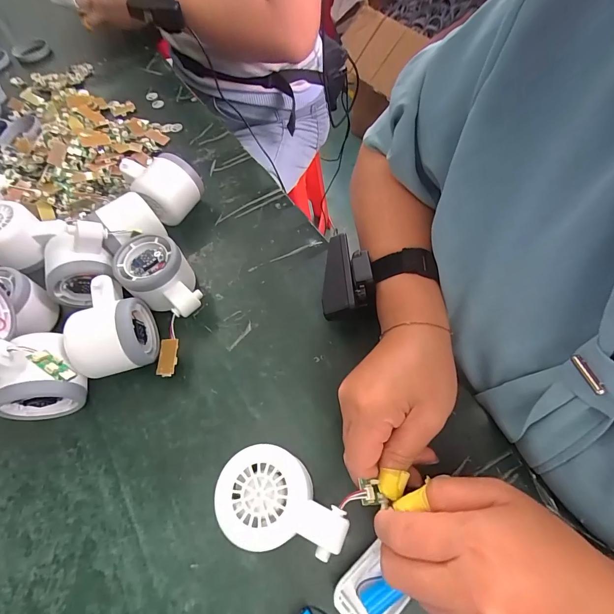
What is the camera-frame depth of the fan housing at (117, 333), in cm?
29.9
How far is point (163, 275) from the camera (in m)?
0.29
